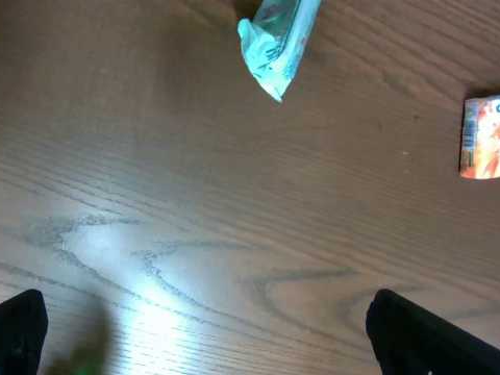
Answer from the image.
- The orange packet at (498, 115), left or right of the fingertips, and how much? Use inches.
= 11.0 right
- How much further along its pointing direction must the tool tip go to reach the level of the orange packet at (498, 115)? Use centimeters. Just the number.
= 24.8
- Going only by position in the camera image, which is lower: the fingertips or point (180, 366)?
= point (180, 366)
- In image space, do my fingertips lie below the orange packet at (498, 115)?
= yes
